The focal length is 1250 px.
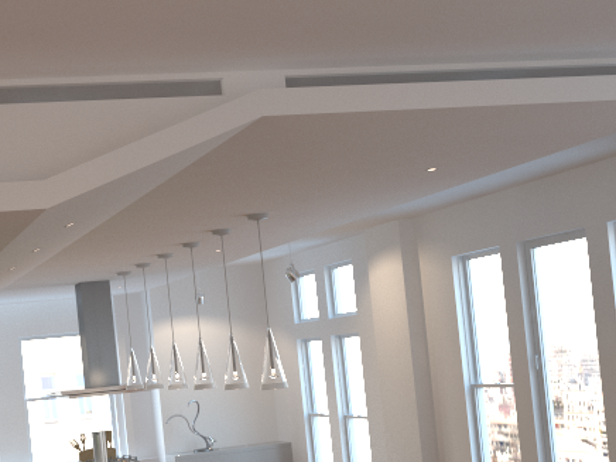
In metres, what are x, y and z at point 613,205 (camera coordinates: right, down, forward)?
(1.83, -0.14, 7.78)

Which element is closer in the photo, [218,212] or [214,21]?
[214,21]

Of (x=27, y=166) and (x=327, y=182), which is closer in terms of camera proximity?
(x=27, y=166)

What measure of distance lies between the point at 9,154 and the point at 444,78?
5.22 feet

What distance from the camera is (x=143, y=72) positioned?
4.14 meters

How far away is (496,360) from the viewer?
944 centimetres

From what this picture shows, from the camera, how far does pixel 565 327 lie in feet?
27.8

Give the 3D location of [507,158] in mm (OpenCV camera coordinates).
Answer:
(911, -324, 5905)

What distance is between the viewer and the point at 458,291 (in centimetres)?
976

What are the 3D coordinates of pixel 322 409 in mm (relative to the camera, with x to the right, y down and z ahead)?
(153, 1829, 12838)

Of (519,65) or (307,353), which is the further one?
(307,353)

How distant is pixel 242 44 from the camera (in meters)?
3.92

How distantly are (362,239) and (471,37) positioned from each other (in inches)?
283

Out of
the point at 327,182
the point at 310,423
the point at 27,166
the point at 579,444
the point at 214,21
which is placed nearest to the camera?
the point at 214,21

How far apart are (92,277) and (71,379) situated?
340 centimetres

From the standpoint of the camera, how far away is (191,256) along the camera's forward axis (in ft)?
31.4

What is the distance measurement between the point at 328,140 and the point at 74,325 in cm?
943

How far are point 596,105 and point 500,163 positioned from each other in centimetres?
135

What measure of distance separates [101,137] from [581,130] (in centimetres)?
215

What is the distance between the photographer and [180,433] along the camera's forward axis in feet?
44.1

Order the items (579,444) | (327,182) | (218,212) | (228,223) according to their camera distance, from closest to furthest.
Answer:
(327,182), (218,212), (228,223), (579,444)

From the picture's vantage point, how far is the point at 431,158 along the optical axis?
562cm

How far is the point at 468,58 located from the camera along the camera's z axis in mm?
4513
